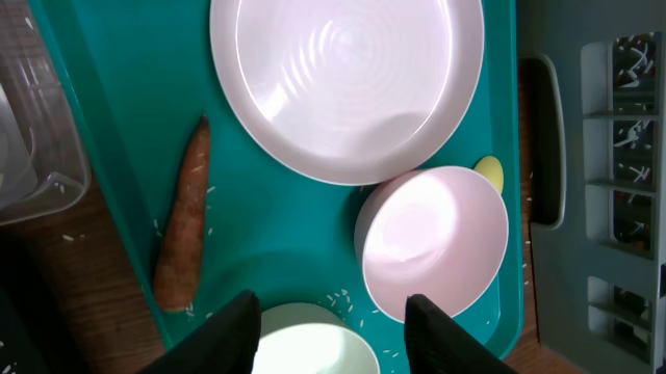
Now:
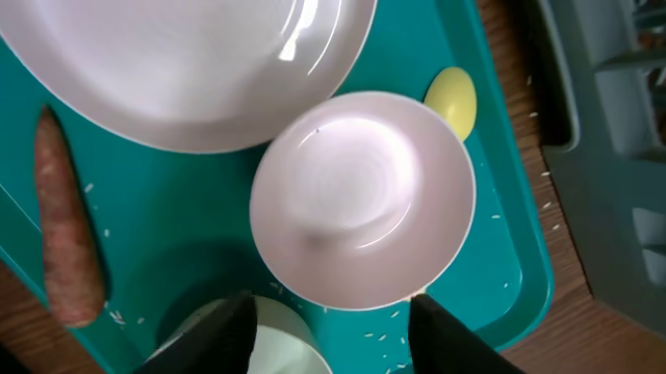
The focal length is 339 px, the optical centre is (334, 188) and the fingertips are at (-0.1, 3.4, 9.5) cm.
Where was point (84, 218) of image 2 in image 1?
[203, 215]
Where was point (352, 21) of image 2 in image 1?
[443, 111]
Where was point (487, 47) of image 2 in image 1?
[517, 147]
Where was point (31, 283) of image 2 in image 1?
[139, 266]
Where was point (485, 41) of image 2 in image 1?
[517, 142]
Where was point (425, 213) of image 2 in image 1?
[456, 257]
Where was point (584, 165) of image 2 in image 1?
[560, 241]
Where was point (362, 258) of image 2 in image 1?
[400, 284]
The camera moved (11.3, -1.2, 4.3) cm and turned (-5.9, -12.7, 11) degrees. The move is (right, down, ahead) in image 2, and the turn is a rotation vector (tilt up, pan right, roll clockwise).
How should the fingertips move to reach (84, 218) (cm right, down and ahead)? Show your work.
In image 1: (203, 215)
Lens distortion: small
With the camera's turn undone = (203, 215) rotated by (5.9, 12.7, -11) degrees = (288, 196)
Disparity in x = 288 - 84 = 204 px
Pixels from centre = 288 - 334 = -46 px
Depth = (focal length · move right - pixels from centre · move ahead) / disparity = (339 · 11.3 - (-46) · 4.3) / 204 = (3830.7 - (-197.8)) / 204 = 4028.5 / 204 = 19.7 cm
Right of the camera ≈ -14.7 cm
Down from the camera ≈ 1.8 cm
Offset = (right, down, depth) - fingertips = (-14.7, 1.8, 19.7) - (-0.1, 3.4, 9.5) = (-14.6, -1.6, 10.2) cm
Between the fingers? no
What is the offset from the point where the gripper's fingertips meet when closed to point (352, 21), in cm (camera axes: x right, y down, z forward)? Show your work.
In image 1: (443, 111)
Lens distortion: small
With the camera's turn undone = (443, 111) rotated by (5.9, 12.7, -11) degrees = (516, 33)
Disparity in x = 516 - 352 = 164 px
Pixels from centre = 516 - 334 = 182 px
Depth = (focal length · move right - pixels from centre · move ahead) / disparity = (339 · 11.3 - 182 · 4.3) / 164 = (3830.7 - 782.6) / 164 = 3048.1 / 164 = 18.6 cm
Right of the camera = (x - centre x) · depth / focal length = (352 - 334) · 18.6 / 339 = 1.0 cm
Down from the camera = (y - centre y) · depth / focal length = (21 - 188) · 18.6 / 339 = -9.2 cm
Offset = (right, down, depth) - fingertips = (1.0, -9.2, 18.6) - (-0.1, 3.4, 9.5) = (1.1, -12.6, 9.1) cm
Between the fingers? no
